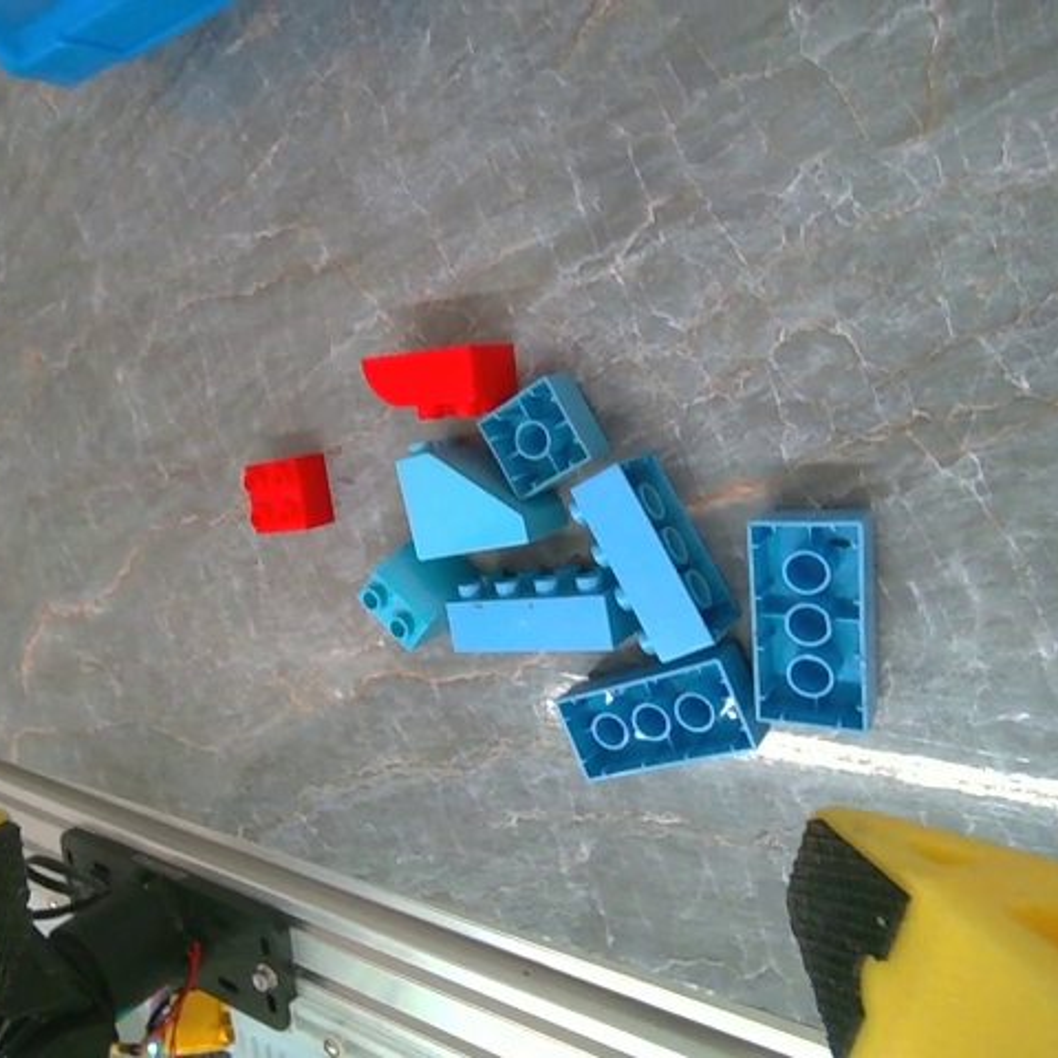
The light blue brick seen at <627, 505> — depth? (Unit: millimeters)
It's about 271 millimeters away.

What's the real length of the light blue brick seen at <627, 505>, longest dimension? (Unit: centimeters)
I'd say 6.3 centimeters.

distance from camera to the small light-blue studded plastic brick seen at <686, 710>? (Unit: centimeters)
Depth: 28.4 centimeters.

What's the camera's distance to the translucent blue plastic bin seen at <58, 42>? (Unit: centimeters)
Depth: 35.3 centimeters.

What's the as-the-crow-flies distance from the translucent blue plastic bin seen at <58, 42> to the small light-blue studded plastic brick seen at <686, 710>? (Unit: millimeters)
I'd say 359 millimeters.

